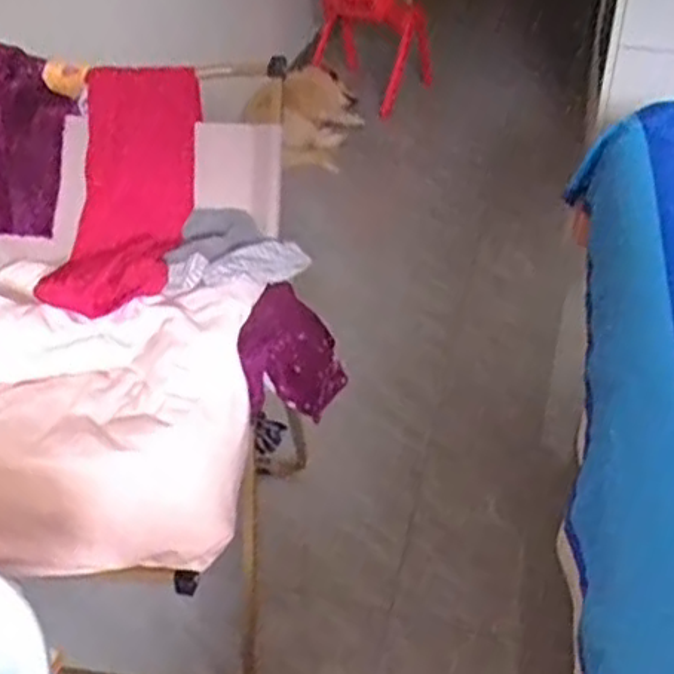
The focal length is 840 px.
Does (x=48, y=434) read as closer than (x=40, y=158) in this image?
Yes

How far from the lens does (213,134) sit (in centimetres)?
118.0

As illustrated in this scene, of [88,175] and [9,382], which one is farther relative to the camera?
[88,175]

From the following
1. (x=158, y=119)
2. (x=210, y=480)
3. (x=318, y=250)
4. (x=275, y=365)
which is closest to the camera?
(x=210, y=480)

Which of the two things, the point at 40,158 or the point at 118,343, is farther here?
the point at 40,158

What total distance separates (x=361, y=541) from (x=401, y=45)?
1735 millimetres

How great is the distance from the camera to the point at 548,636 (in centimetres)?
133.0

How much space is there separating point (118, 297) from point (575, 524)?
64.1 cm

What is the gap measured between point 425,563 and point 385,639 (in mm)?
192

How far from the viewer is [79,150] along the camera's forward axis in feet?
3.978

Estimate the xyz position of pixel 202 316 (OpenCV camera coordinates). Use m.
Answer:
(-0.170, -0.025, 1.065)

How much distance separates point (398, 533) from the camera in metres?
1.510

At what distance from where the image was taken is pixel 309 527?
4.779 ft

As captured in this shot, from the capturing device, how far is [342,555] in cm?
144.9

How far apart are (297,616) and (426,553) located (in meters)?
0.294

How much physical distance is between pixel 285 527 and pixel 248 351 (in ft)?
1.759

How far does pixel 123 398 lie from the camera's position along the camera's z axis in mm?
1010

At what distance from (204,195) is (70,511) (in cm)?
51.5

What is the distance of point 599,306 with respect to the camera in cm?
109.4

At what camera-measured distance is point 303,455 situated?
149.1 centimetres

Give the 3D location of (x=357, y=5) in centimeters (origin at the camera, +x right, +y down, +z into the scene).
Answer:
(6.2, -102.1, 258.7)

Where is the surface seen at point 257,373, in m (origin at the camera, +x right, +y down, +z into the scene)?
(-0.096, 0.044, 1.018)

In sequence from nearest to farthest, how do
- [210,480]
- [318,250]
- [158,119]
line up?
[210,480]
[158,119]
[318,250]
